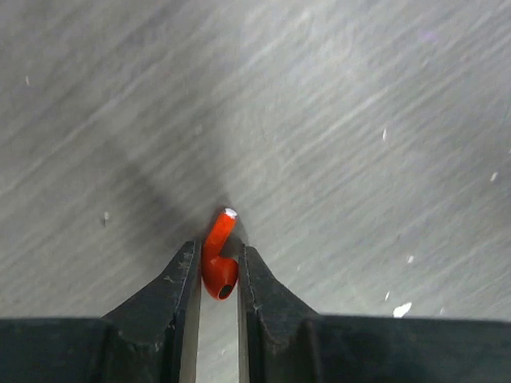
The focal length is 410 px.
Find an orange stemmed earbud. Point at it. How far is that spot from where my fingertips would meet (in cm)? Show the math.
Where the fingertips would meet: at (216, 251), depth ≈ 14.9 cm
Orange stemmed earbud: at (218, 269), depth ≈ 14.5 cm
Forward = object depth − fingertip depth = 14.5 − 14.9 = -0.4 cm
Right of the fingertips ≈ 0.1 cm
Down from the fingertips ≈ 0.6 cm
Straight-line distance = √(forward² + right² + down²) = √((-0.4)² + 0.1² + 0.6²) = 0.7 cm
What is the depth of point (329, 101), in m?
0.14
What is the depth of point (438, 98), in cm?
14.0
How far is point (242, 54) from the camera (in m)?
0.13
